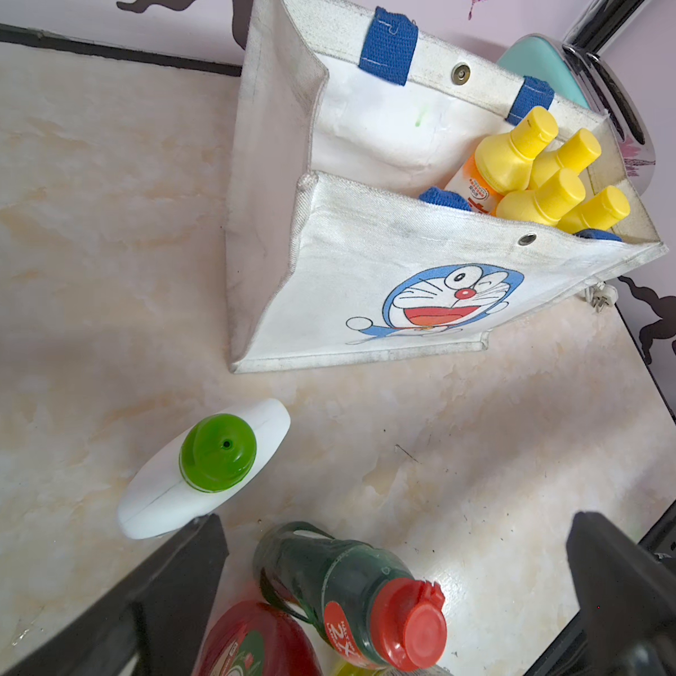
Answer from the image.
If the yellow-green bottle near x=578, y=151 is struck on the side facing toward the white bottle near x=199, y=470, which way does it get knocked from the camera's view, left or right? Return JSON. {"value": "right"}
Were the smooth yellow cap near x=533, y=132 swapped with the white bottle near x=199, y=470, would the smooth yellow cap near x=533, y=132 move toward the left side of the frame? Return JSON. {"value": "yes"}
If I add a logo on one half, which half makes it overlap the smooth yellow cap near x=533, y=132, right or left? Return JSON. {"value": "right"}
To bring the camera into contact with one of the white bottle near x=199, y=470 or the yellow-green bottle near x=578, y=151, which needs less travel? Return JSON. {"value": "the white bottle"}
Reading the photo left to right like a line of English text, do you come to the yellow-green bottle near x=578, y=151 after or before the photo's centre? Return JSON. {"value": "after"}
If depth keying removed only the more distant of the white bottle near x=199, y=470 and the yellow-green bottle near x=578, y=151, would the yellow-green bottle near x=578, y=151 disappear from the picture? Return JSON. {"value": "yes"}
